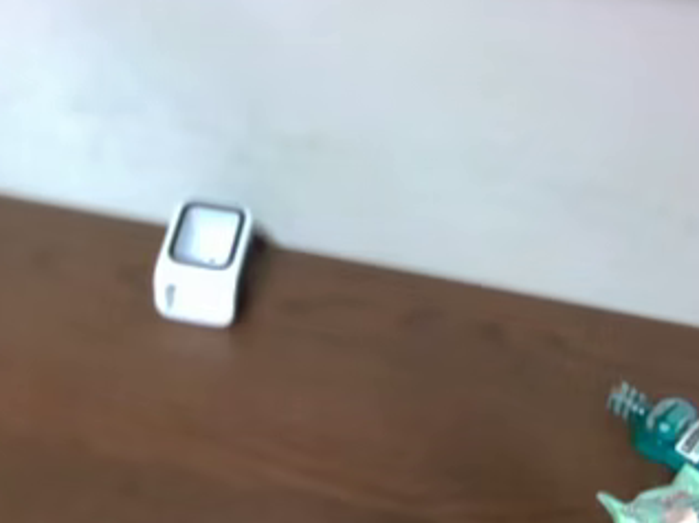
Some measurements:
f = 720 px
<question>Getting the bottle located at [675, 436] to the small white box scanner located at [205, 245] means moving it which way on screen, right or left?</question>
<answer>left</answer>
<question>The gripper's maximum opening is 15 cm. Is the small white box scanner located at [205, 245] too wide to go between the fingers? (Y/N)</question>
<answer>N</answer>
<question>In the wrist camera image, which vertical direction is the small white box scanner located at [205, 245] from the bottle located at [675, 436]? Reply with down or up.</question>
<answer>up</answer>
